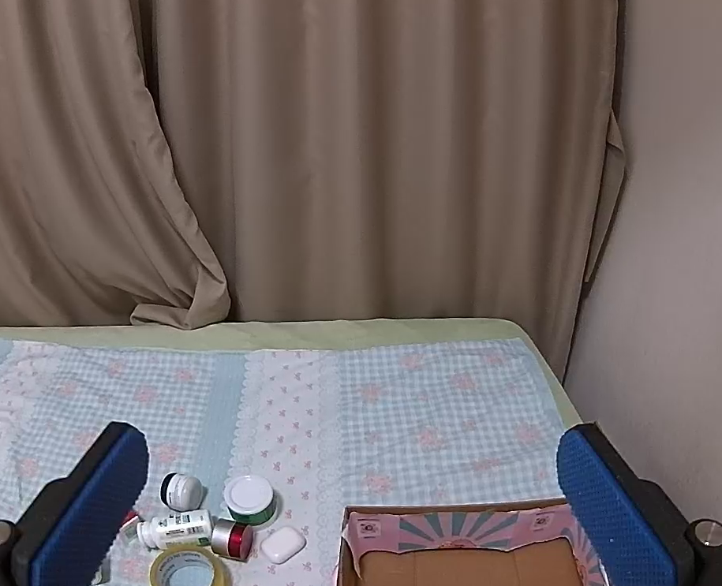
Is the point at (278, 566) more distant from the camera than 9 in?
Yes.

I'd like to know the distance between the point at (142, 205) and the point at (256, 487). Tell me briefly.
roughly 24.0 in

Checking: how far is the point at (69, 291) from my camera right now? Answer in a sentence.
It's roughly 41.6 in from the lens.

